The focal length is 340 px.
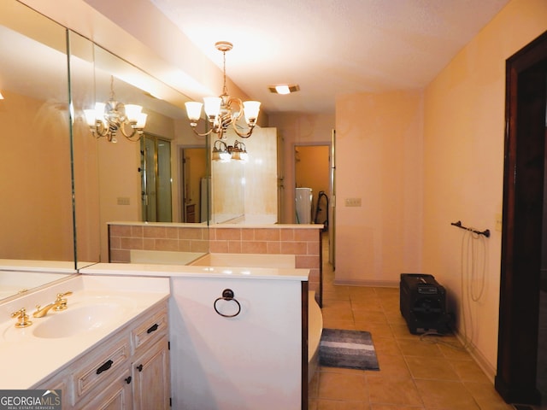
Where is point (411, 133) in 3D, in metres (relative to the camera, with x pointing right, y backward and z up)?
(1.78, -4.34, 0.92)

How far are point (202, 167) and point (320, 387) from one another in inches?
89.2

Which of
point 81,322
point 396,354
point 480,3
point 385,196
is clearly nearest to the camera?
point 81,322

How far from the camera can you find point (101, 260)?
2.24 metres

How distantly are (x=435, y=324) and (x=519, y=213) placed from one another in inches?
56.4

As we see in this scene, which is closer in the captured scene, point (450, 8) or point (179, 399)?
point (179, 399)

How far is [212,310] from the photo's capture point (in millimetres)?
1896

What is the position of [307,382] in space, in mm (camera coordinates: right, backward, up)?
(185, -1844, -970)

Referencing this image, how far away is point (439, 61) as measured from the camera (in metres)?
3.28

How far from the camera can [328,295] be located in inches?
165

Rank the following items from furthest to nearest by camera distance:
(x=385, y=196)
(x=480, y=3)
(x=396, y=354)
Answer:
(x=385, y=196) > (x=396, y=354) > (x=480, y=3)

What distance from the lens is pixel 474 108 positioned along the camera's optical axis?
2703 millimetres

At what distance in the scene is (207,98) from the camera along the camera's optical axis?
2430mm

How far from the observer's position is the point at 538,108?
2.09 m

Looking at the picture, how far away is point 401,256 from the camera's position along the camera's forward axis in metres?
4.45

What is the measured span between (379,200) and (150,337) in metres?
3.49

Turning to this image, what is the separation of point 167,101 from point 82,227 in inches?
54.8

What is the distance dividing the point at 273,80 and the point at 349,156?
145 cm

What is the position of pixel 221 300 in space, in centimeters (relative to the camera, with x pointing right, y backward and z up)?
(-29, -188, -53)

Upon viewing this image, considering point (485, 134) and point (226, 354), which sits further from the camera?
point (485, 134)

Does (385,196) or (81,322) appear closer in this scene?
(81,322)

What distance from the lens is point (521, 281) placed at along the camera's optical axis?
2.12m

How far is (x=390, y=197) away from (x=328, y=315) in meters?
1.80
